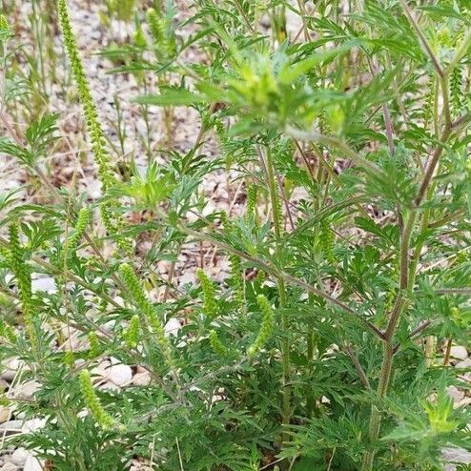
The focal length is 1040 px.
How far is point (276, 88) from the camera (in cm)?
64.1
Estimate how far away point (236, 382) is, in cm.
102.7
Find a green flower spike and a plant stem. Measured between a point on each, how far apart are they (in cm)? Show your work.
Green flower spike: pixel (22, 279), depth ≈ 86.8 cm
Plant stem: pixel (400, 296), depth ≈ 84.0 cm
Offset in the image plane ≈ 31.2 cm
Depth offset = 86.8 - 84.0 = 2.8 cm
Straight-line distance = √(offset in the image plane² + depth offset²) = √(31.2² + 2.8²) = 31.3 cm
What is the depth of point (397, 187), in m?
0.75
